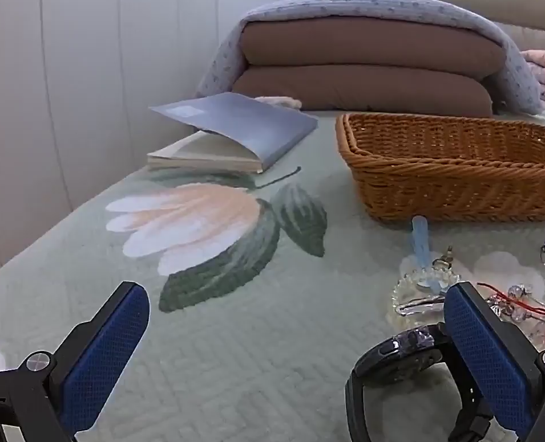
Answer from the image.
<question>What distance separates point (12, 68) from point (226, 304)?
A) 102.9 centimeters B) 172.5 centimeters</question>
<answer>A) 102.9 centimeters</answer>
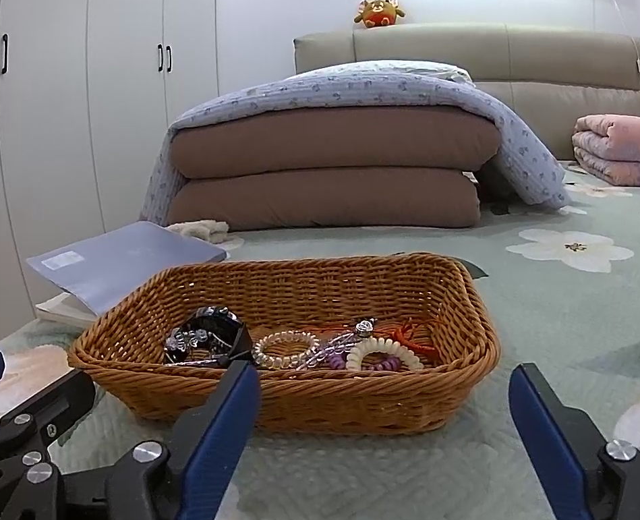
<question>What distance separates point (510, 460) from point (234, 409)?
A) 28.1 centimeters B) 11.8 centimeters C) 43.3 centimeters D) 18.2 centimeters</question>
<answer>D) 18.2 centimeters</answer>
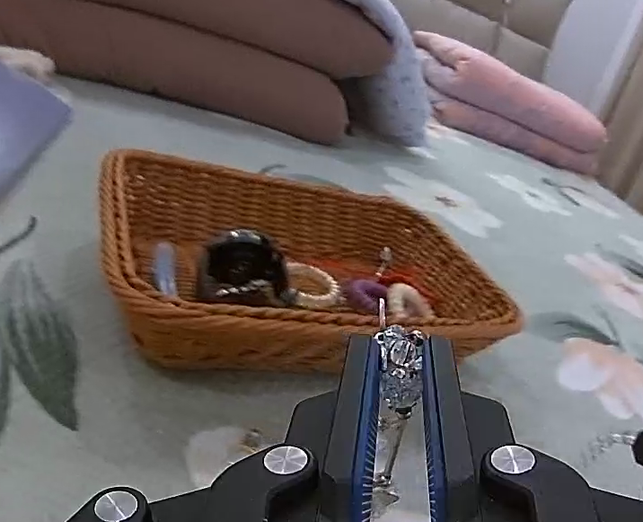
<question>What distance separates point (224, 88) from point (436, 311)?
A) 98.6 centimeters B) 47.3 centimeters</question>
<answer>B) 47.3 centimeters</answer>
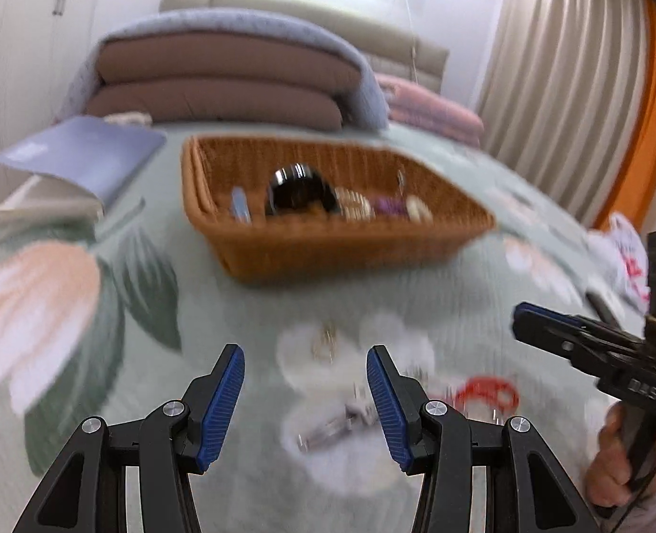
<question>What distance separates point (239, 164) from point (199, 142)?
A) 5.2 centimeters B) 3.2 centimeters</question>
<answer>A) 5.2 centimeters</answer>
